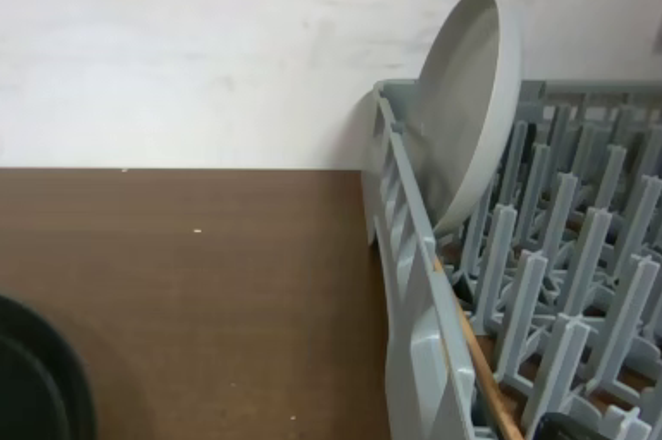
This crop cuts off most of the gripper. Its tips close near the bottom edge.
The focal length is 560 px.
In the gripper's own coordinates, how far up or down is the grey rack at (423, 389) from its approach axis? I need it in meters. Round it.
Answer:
Shift 0.09 meters down.
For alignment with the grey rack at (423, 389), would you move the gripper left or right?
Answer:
Hmm, right.
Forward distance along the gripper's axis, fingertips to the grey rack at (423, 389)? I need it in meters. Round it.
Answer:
Around 0.12 meters to go.
